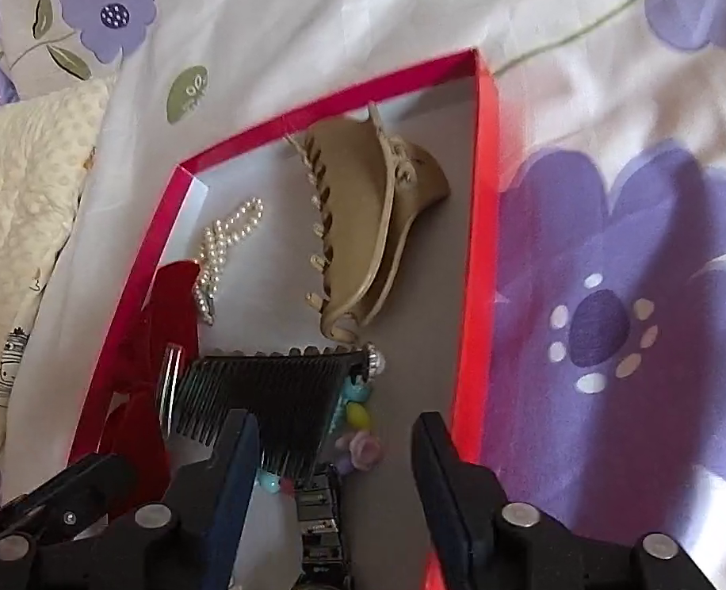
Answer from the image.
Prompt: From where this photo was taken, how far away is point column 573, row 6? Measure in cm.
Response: roughly 19.9 centimeters

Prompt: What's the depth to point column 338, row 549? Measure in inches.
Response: roughly 5.7 inches

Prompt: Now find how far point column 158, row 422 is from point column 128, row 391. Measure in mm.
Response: roughly 39 millimeters

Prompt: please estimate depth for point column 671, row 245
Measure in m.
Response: roughly 0.141 meters

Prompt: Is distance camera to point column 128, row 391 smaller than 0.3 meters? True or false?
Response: true

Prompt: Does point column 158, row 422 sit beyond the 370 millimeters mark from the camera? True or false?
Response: false

